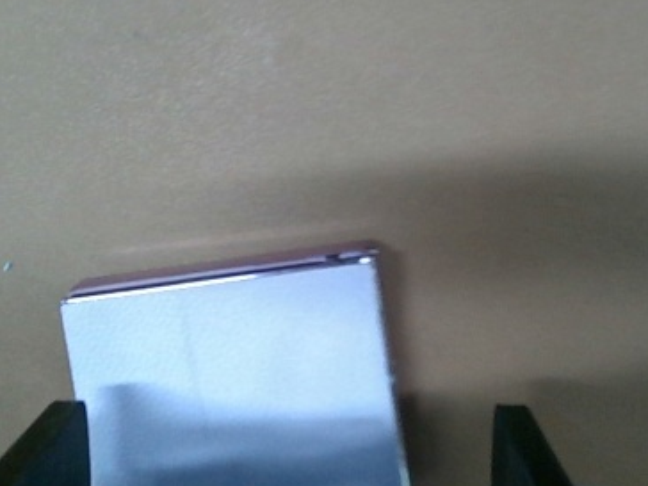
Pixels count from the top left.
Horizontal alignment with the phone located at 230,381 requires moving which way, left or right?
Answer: left
